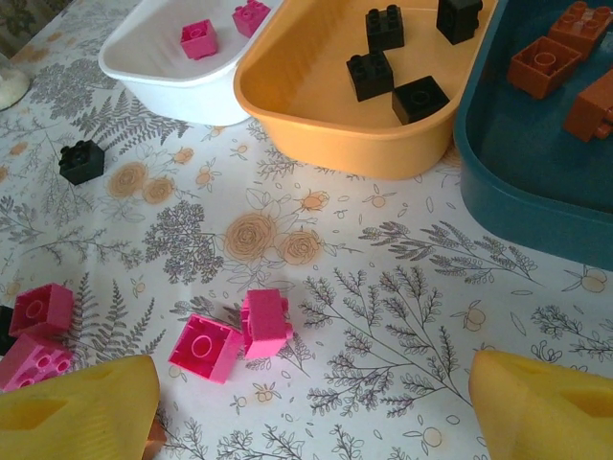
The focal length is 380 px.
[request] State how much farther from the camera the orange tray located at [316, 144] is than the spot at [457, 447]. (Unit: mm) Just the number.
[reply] 64
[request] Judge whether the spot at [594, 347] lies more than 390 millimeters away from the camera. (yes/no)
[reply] no
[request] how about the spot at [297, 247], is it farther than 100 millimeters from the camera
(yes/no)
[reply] yes
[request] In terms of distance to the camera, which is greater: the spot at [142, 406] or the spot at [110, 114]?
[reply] spot at [110, 114]
